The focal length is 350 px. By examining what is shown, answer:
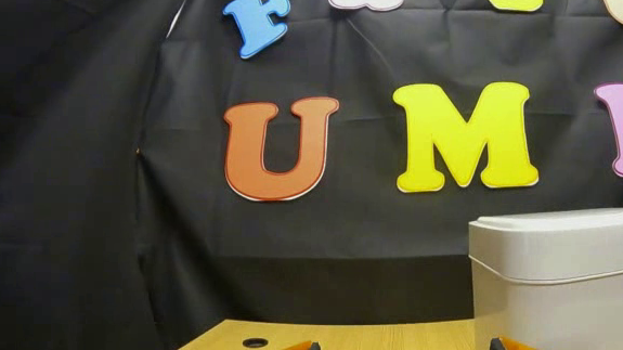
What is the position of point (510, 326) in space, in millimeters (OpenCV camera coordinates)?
(149, 136, 213)

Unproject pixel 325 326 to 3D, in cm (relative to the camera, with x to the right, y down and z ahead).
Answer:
(1.4, 39.0, 72.7)

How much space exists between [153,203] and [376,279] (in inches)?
24.79

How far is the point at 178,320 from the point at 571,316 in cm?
94.5

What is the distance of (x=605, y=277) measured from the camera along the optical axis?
0.174m

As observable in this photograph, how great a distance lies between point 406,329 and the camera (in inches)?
25.99

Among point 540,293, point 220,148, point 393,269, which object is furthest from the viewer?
point 220,148

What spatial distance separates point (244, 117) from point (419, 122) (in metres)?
0.449

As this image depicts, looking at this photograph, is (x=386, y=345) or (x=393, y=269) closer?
(x=386, y=345)

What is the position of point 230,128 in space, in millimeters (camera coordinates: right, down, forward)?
(-220, -139, 899)

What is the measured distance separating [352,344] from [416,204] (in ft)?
1.224

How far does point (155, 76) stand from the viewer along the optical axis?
3.082 ft

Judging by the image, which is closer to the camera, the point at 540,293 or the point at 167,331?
the point at 540,293

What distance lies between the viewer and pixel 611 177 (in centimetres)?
59.1

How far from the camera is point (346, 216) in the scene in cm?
78.2

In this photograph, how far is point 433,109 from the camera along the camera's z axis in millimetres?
771

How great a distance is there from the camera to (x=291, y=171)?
33.02 inches

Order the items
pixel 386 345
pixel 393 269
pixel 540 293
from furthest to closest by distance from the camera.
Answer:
pixel 393 269 > pixel 386 345 > pixel 540 293

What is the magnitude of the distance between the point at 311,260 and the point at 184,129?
522 millimetres

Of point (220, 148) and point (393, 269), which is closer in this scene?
point (393, 269)

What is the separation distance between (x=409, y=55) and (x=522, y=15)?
36.9 centimetres

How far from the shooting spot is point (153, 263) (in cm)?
85.7

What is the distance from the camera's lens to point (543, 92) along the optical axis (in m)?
0.694
